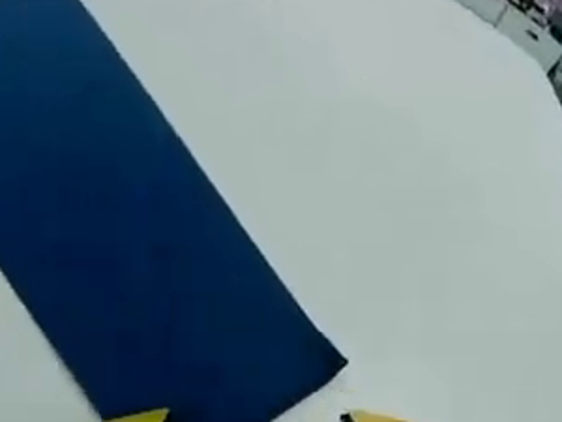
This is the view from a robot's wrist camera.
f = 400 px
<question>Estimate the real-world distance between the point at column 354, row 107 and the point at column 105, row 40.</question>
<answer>The distance of the point at column 354, row 107 from the point at column 105, row 40 is about 17.4 centimeters.</answer>
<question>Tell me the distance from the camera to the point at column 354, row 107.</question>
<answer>Looking through the camera, the point at column 354, row 107 is about 26.6 centimeters away.</answer>
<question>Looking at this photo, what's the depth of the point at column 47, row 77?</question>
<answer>In camera coordinates, the point at column 47, row 77 has a depth of 18.7 centimeters.</answer>
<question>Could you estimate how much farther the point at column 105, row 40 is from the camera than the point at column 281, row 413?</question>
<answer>From the viewpoint, the point at column 105, row 40 is farther than the point at column 281, row 413 by approximately 10.0 centimeters.</answer>
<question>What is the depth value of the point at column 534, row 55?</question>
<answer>The picture puts the point at column 534, row 55 at a depth of 171.1 centimeters.</answer>
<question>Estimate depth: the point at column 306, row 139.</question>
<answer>From where the picture was taken, the point at column 306, row 139 is about 22.4 centimeters away.</answer>
